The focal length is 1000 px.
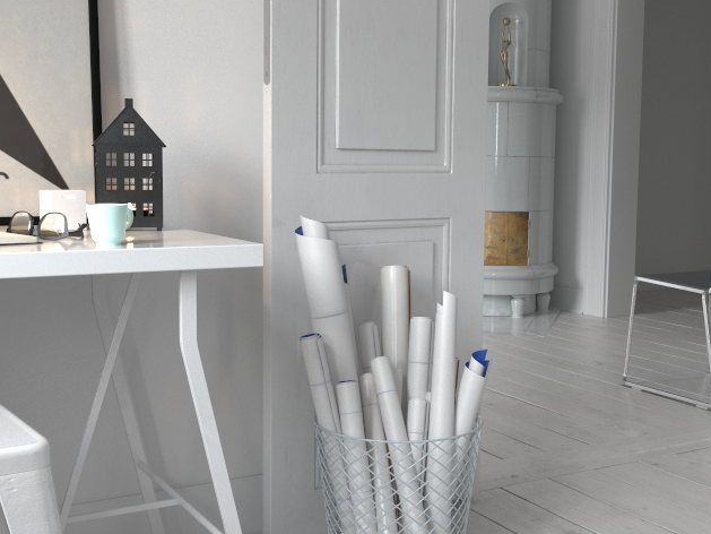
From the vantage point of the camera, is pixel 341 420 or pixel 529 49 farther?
pixel 529 49

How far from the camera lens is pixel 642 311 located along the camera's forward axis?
20.3 feet

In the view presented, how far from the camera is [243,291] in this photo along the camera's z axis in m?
2.38

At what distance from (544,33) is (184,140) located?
400cm

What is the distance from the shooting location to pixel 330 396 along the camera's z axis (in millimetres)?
2136

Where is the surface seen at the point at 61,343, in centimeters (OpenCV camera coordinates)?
(-63, 16, 219)

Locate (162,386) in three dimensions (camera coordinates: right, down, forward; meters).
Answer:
(-0.44, 0.27, 2.30)

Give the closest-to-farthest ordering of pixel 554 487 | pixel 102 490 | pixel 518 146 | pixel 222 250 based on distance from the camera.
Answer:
pixel 222 250, pixel 102 490, pixel 554 487, pixel 518 146

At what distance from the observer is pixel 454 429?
7.32 feet

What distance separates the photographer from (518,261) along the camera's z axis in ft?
19.0

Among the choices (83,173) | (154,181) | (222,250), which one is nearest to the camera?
(222,250)

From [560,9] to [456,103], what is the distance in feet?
12.9

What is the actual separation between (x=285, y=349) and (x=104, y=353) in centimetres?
40

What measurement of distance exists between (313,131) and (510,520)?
1116 mm

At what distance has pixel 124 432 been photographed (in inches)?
89.5

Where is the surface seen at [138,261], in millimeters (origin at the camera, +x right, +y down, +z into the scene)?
(-333, -8, 1555)

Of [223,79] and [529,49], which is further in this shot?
[529,49]

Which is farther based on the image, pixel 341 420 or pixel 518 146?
pixel 518 146

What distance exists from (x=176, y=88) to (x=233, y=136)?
168 millimetres

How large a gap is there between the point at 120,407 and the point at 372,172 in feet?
2.58

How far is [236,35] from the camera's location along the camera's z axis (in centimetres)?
231

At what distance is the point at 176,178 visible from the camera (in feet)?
7.46

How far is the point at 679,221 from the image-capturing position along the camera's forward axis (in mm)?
7264
